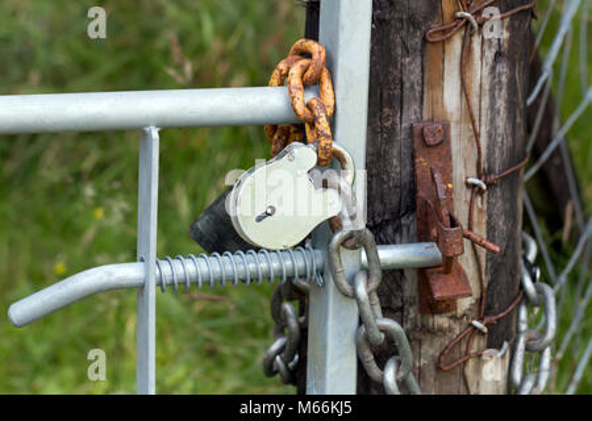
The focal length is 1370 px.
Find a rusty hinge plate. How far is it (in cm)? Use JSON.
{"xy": [438, 219], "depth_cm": 112.8}
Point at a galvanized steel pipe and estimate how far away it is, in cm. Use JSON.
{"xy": [205, 275], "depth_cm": 107.2}
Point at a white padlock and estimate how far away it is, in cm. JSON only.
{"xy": [282, 200], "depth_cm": 104.9}
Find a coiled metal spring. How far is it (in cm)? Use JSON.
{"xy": [241, 267], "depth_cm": 108.0}
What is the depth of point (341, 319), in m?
1.130
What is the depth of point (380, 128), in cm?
114.4
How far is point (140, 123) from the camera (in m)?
1.043
